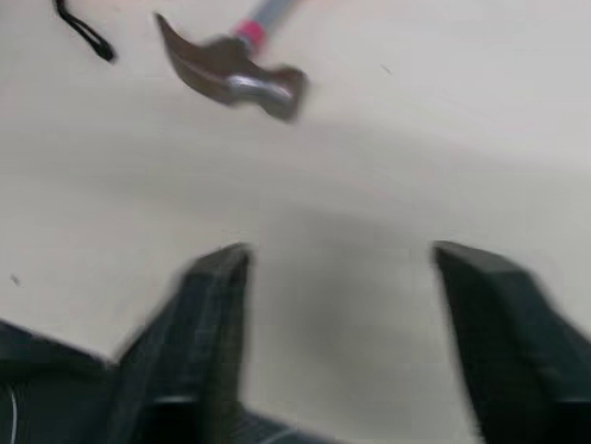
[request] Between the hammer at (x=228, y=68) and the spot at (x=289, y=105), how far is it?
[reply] about 3.0 cm
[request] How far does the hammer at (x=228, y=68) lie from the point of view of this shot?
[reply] about 18.8 cm
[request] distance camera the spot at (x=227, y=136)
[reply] about 18.0 cm
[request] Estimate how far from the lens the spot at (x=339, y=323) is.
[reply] about 11.6 cm
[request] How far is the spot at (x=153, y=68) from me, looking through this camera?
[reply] about 20.1 cm
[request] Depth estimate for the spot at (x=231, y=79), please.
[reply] about 18.6 cm
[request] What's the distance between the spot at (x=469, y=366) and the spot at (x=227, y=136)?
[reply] about 12.8 cm
